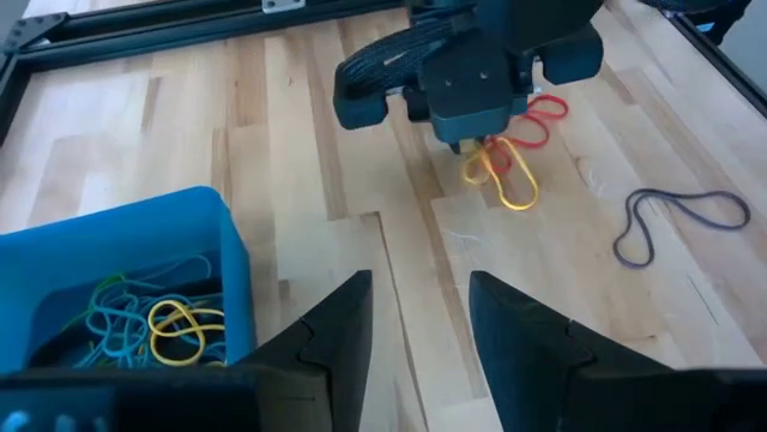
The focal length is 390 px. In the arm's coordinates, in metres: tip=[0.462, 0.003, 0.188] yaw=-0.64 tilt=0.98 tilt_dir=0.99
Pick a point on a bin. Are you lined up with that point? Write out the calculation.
Bin: at (120, 240)
Spot straight below the gripper: (426, 406)
Offset right in the picture ~ -0.218 m
Offset up in the picture ~ 0.105 m
Picture right, in the arm's axes = (cos(yaw), sin(yaw)) = (cos(-0.64), sin(-0.64)) = (0.802, -0.597)
Picture up, in the arm's axes = (-sin(yaw), cos(yaw)) = (0.597, 0.802)
Move = offset right * picture right + offset up * picture up = -0.218 * (0.802, -0.597) + 0.105 * (0.597, 0.802) = (-0.112, 0.214) m
Target = tip + move = (0.462, 0.003) + (-0.112, 0.214) = (0.350, 0.217) m
Distance to move = sqrt((-0.112)**2 + 0.214**2) = 0.242 m
Lined up (within 0.02 m)? 0.242 >= 0.02, so no
